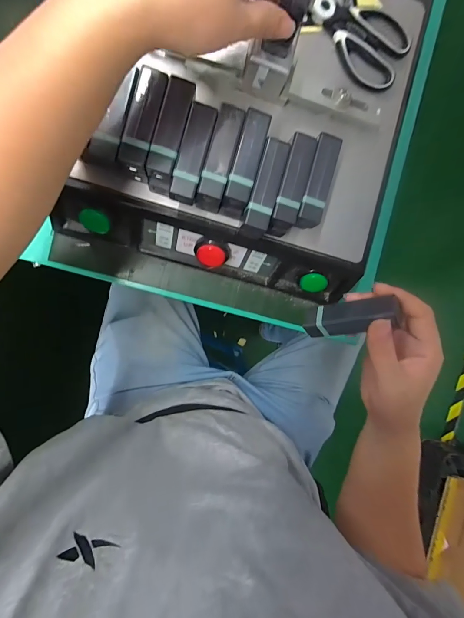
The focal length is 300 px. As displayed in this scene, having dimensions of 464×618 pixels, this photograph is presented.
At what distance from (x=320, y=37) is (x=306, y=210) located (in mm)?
217

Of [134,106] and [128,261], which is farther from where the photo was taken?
[128,261]

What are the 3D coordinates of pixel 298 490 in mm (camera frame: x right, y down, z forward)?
(72, 195, 328)

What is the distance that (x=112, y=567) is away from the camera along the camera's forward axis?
0.189m

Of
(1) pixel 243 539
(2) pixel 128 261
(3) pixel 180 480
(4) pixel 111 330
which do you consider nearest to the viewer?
(1) pixel 243 539

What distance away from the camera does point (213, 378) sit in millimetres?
554

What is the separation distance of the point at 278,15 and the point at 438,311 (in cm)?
161.2

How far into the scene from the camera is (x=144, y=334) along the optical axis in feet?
1.740

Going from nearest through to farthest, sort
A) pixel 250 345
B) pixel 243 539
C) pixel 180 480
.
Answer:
pixel 243 539 → pixel 180 480 → pixel 250 345

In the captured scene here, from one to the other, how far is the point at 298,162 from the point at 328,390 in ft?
1.440

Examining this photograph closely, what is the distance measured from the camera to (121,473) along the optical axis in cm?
28.4

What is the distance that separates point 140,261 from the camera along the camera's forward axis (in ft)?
1.340

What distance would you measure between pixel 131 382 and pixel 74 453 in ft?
0.854

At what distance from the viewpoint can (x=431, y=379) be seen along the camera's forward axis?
29.5 centimetres

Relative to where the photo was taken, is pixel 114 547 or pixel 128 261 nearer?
pixel 114 547

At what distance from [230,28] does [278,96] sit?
128 mm

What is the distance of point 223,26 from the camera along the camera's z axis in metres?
0.215

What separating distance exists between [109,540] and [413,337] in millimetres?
301

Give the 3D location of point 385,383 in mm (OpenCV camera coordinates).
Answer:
(143, 70, 284)

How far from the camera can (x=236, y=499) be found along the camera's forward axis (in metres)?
0.300

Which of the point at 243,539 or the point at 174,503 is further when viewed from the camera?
the point at 174,503

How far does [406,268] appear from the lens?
163.1cm

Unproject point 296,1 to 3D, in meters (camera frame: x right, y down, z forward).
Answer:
(0.053, -0.252, 0.250)
